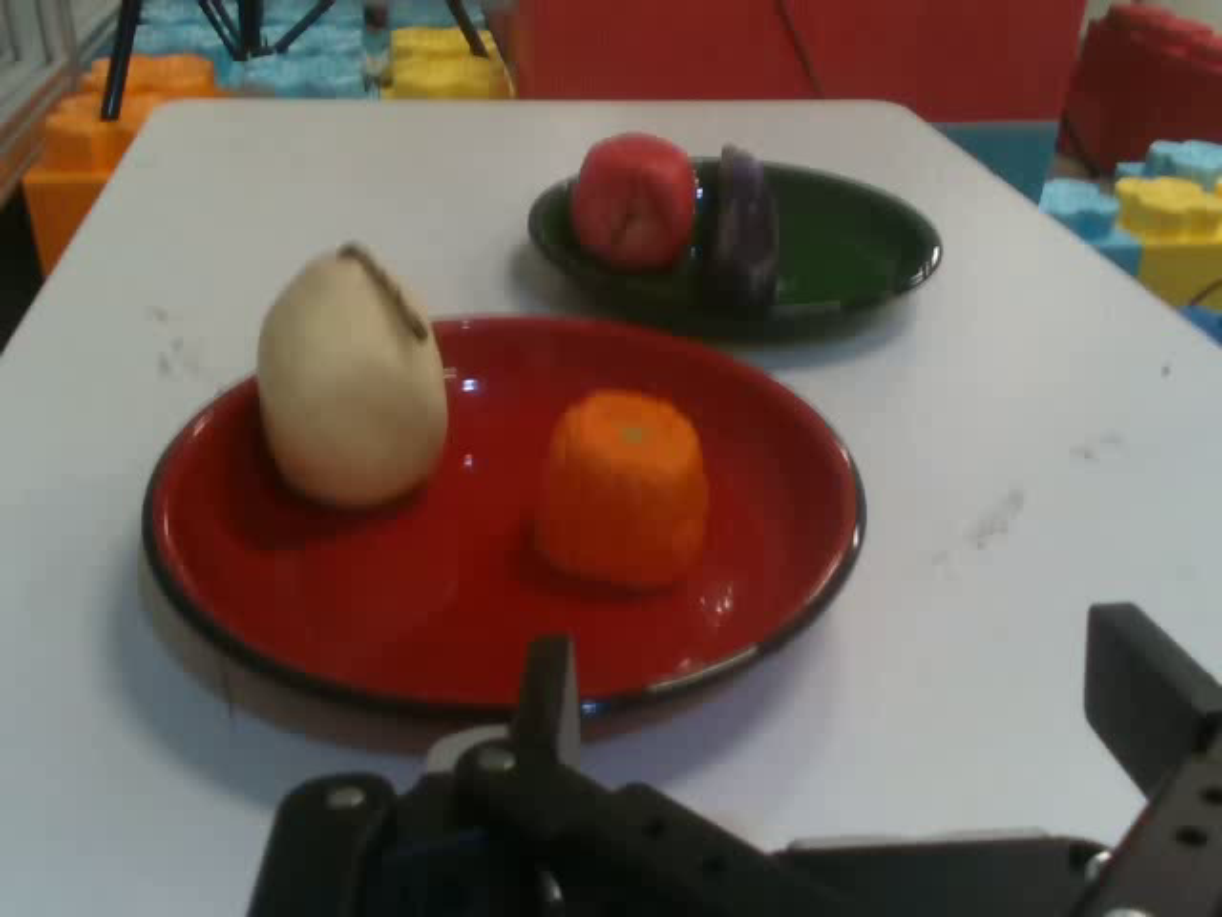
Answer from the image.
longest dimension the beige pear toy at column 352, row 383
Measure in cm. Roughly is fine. Around 9 cm.
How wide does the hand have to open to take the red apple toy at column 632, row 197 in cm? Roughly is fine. Around 7 cm.
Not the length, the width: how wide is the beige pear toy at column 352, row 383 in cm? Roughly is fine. Around 7 cm.
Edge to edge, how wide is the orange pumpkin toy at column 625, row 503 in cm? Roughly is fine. Around 6 cm.
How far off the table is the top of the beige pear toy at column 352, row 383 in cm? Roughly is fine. Around 9 cm.
